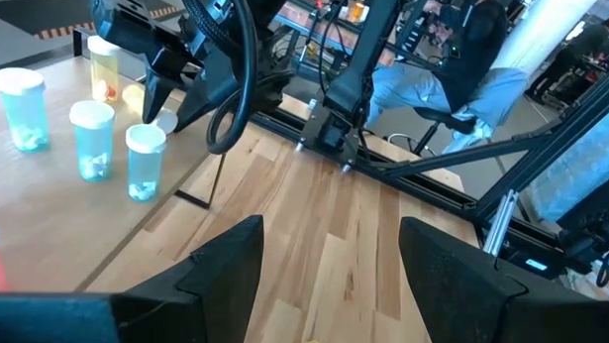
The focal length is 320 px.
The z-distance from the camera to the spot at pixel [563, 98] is 4.262m.
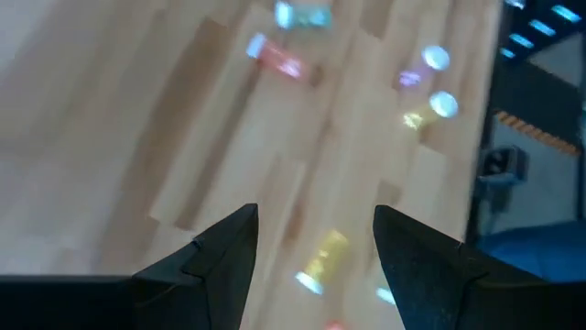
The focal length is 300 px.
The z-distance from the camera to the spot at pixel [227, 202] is 0.313m.
